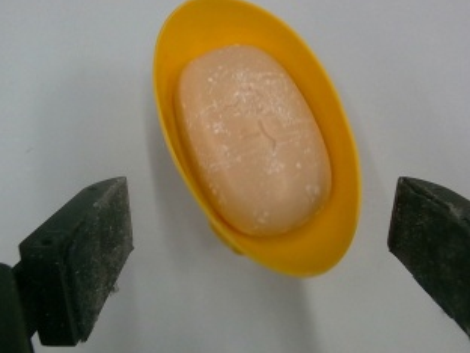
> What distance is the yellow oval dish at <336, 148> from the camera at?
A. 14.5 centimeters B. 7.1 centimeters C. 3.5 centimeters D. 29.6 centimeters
A
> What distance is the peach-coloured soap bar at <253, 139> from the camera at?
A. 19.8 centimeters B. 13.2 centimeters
B
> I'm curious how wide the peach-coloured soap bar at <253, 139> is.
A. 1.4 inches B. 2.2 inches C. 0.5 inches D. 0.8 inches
B
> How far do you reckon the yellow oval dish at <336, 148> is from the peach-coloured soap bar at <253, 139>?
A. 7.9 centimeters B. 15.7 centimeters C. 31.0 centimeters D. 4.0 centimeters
D
